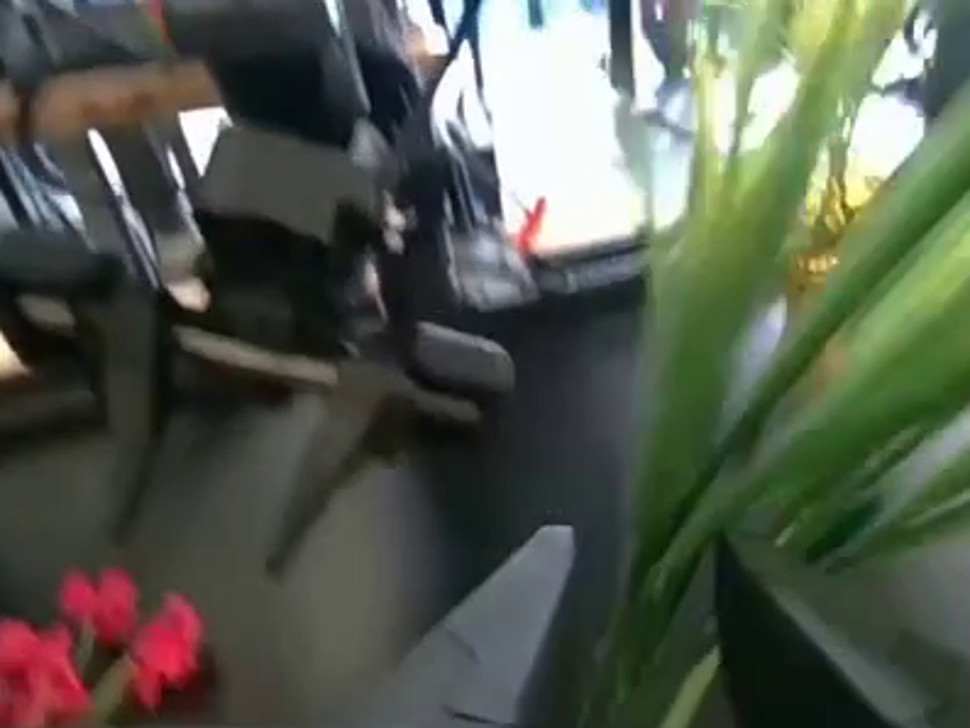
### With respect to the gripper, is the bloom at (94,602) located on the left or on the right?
left

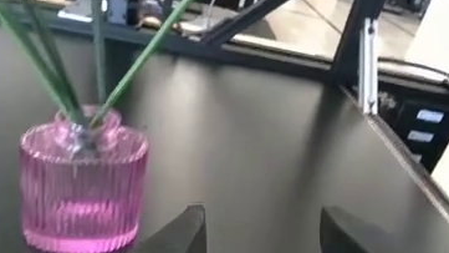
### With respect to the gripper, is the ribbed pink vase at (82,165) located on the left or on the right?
left

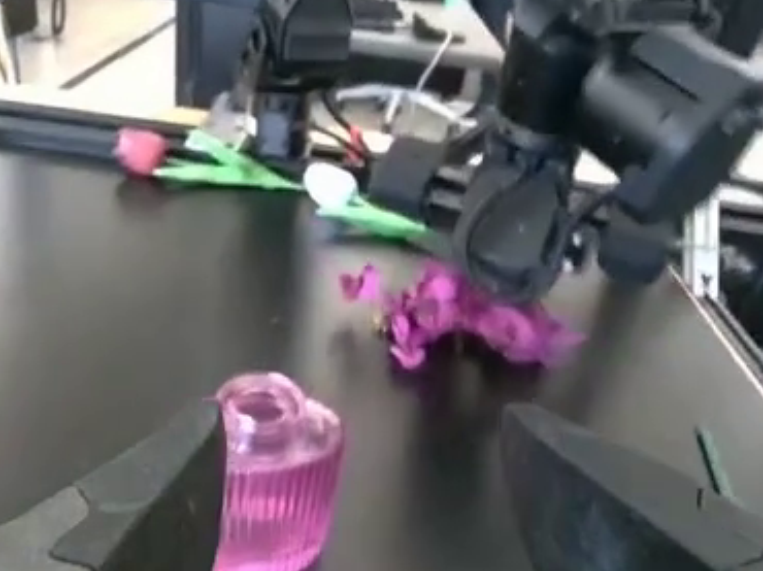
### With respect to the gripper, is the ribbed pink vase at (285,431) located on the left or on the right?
left

